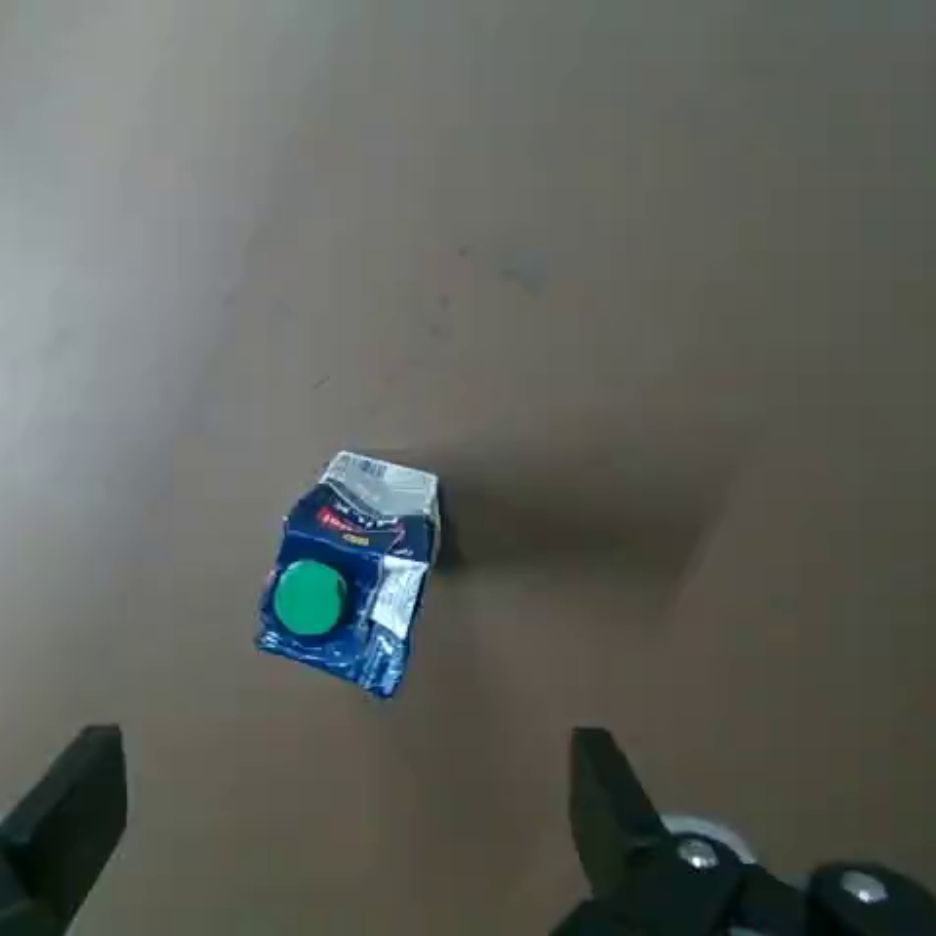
Operator: I need to center on the milk carton located at (x=351, y=578). Shift left or right?
Robot: Left
Operator: how much further does the gripper need to advance to be level with the milk carton located at (x=351, y=578)
Robot: 18.7 centimeters
